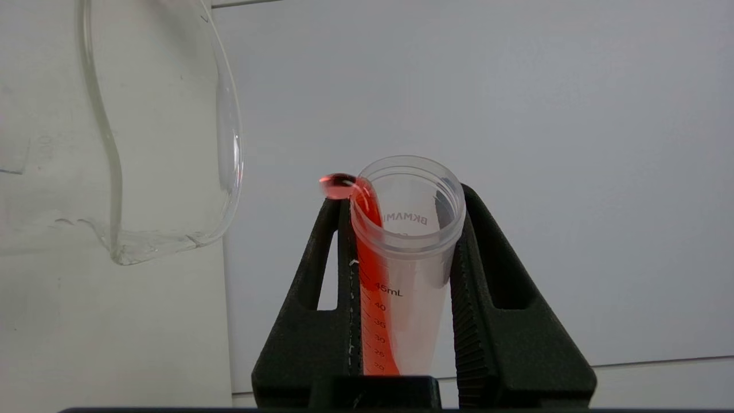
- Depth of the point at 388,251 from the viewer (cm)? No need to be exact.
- 10 cm
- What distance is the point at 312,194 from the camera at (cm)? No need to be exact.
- 37 cm
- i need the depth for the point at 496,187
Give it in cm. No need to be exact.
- 36 cm
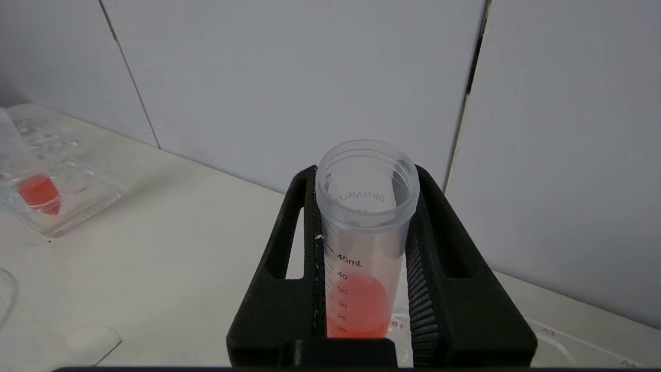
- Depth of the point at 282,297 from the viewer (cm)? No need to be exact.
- 8 cm
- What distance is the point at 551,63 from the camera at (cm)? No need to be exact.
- 20 cm
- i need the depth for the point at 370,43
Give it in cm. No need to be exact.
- 25 cm
